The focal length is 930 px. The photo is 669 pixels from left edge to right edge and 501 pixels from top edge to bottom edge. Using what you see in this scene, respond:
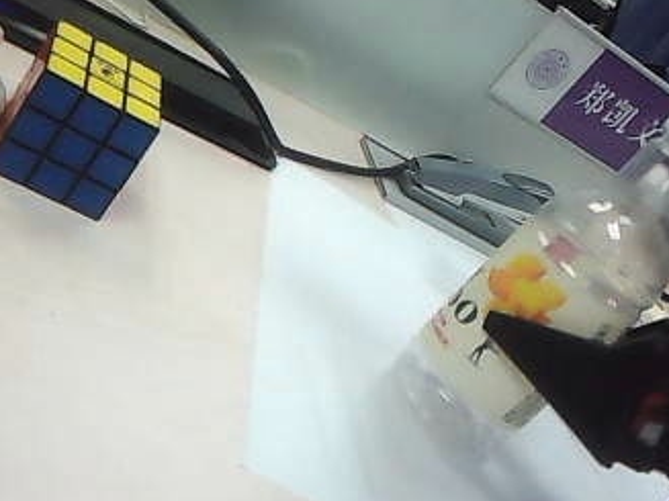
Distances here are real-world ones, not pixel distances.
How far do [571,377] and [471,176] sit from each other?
30.9 centimetres

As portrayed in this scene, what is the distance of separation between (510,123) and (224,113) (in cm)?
30.1

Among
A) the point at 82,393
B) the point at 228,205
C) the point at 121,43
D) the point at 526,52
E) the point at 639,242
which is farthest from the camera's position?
the point at 526,52

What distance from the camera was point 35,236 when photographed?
394 millimetres

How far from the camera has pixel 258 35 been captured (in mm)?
703

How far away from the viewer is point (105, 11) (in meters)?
0.605

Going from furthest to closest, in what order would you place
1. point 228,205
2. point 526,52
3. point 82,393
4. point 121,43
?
1. point 526,52
2. point 121,43
3. point 228,205
4. point 82,393

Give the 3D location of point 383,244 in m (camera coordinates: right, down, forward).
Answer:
(0.033, -0.004, 0.626)

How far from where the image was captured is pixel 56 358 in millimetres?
349

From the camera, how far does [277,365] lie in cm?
44.0

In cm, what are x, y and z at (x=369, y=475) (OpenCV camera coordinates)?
(1.5, 9.9, 42.3)

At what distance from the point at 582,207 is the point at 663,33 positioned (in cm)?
332.4

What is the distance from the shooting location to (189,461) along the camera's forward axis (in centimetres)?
35.6

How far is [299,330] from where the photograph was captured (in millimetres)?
477

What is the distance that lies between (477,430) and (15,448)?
27.7cm

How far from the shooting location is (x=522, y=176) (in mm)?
768

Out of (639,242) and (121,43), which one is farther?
(121,43)

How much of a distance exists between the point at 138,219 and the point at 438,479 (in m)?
0.192

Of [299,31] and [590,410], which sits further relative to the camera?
[299,31]

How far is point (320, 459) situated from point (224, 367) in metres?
0.057

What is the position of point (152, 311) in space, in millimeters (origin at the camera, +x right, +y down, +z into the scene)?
(-80, 27, 408)

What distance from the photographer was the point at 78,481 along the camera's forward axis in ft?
1.032

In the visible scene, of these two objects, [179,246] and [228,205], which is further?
[228,205]
